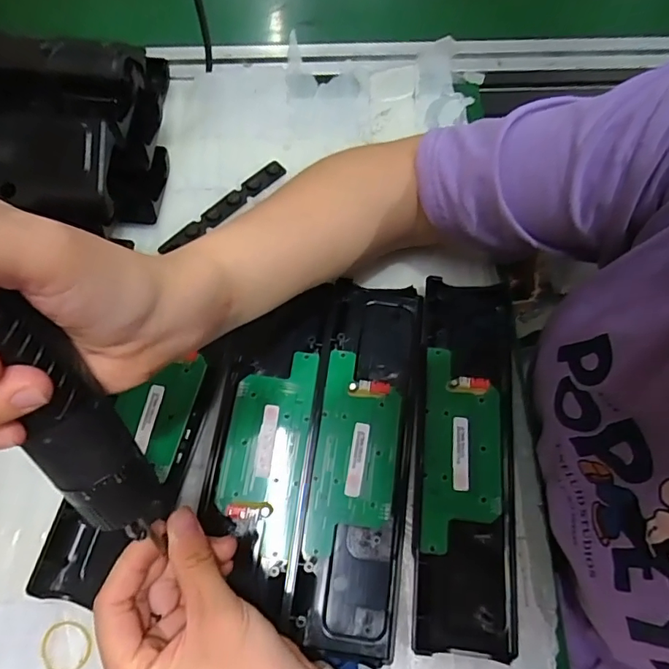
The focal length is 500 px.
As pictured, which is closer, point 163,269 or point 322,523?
point 163,269

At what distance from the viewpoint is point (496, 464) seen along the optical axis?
1.124 feet

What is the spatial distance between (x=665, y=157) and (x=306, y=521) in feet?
0.93

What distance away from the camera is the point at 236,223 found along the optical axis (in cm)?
26.1

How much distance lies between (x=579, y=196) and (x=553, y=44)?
1.005 ft

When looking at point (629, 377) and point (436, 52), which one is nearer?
point (629, 377)

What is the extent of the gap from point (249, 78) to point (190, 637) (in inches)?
17.46

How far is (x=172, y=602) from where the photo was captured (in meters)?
0.27

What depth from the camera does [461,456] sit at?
0.34 meters

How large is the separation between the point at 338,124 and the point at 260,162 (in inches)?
3.07

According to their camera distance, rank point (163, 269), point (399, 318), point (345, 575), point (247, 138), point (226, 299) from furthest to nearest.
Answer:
1. point (247, 138)
2. point (399, 318)
3. point (345, 575)
4. point (226, 299)
5. point (163, 269)

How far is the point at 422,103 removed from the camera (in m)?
0.46

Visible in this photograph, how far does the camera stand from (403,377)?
367mm

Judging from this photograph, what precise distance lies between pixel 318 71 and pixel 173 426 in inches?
13.92

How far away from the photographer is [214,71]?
46.7 cm

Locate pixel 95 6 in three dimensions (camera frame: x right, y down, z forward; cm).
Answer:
(-27.3, -37.4, 57.3)

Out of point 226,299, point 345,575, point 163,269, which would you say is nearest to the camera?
point 163,269

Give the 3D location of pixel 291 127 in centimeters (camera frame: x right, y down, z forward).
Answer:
(-3.8, -18.6, 45.0)

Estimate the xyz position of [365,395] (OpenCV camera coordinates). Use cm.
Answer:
(2.2, 4.3, 35.5)

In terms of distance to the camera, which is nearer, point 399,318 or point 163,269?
point 163,269

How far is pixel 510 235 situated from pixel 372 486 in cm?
18.5

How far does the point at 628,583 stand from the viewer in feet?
0.85

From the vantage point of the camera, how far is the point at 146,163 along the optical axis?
0.40 metres
